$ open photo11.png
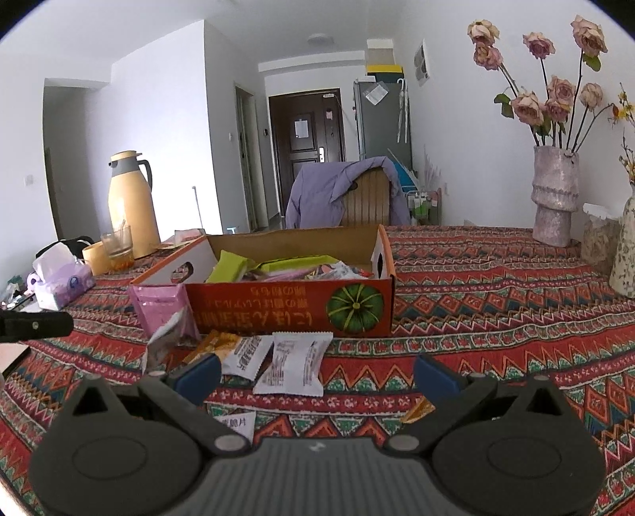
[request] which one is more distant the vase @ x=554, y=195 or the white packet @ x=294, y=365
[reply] vase
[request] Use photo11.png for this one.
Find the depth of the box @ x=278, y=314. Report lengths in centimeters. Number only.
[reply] 31.5
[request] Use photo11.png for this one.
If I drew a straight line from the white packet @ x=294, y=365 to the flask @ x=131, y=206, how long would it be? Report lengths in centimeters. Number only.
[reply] 71.3
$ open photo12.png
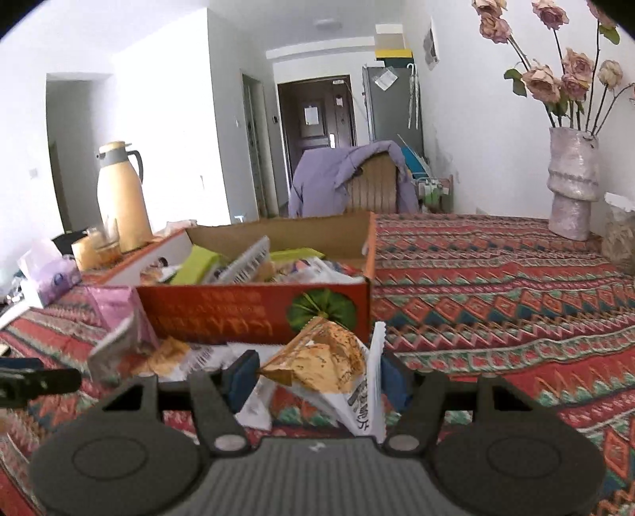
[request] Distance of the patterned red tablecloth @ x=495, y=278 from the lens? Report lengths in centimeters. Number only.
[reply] 34.7
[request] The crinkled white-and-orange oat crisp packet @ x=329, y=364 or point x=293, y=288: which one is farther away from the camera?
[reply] point x=293, y=288
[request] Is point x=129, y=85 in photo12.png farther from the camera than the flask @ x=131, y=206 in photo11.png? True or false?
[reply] true
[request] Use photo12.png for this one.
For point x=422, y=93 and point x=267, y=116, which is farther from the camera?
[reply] point x=267, y=116
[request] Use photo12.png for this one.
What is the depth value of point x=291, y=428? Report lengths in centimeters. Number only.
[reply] 18.9
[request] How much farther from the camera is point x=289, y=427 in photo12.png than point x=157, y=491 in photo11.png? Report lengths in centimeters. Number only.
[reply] 15.3
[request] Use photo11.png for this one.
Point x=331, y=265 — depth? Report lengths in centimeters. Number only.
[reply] 40.5
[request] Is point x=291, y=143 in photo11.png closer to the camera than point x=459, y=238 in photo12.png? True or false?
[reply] false
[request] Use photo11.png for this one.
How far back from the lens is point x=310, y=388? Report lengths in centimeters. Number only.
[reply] 24.4
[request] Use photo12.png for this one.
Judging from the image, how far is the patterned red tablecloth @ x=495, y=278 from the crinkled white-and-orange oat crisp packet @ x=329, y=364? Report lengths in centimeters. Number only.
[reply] 32.4
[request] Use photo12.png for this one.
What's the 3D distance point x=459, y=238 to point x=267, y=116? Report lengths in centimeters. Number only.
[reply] 417.1
